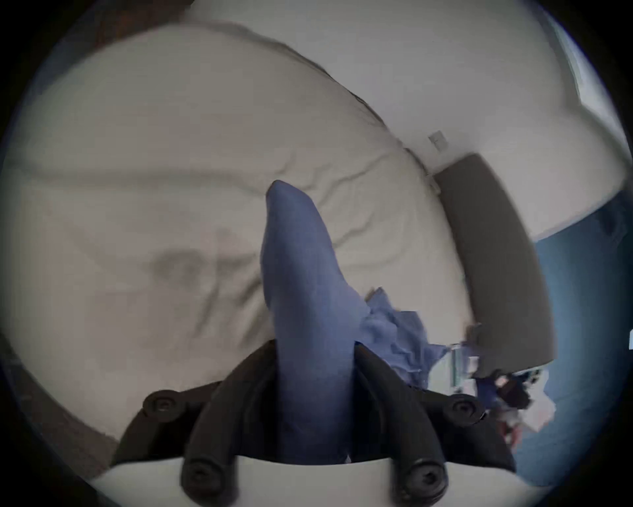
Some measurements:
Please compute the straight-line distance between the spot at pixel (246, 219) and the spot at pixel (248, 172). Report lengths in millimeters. The actual distance between the spot at pixel (246, 219) and the spot at pixel (248, 172) is close to 82 millimeters.
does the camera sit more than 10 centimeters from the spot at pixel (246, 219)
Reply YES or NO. YES
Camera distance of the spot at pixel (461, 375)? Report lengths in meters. In camera coordinates, the spot at pixel (461, 375) has a depth of 0.484 meters.
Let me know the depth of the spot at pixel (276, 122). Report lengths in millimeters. Seen from the camera, the spot at pixel (276, 122) lies at a depth of 335 millimeters.
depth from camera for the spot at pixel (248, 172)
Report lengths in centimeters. The camera is separated from the spot at pixel (248, 172) by 25.0 centimeters.
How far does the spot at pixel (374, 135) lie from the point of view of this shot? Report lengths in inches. Seen from the camera, the spot at pixel (374, 135) lies at a depth of 29.7 inches.
